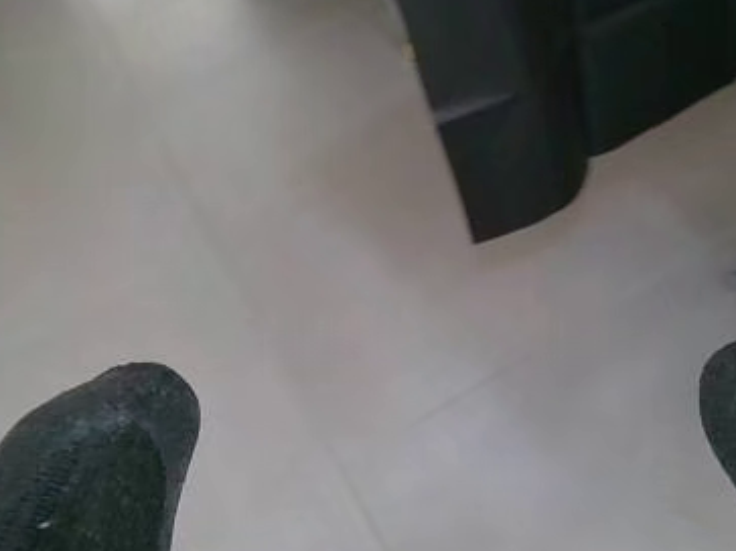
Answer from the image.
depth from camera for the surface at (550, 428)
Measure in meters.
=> 0.927 m
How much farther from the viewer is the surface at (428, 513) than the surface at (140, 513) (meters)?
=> 0.827 m
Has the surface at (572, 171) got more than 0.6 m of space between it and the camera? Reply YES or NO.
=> YES
